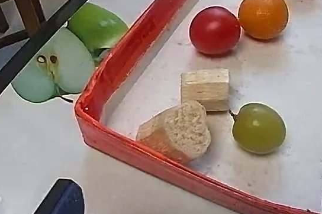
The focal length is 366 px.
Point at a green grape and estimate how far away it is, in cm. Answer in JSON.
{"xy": [258, 128], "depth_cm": 18.2}
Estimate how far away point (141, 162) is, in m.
0.176
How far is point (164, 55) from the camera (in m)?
0.245
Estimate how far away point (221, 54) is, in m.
0.246
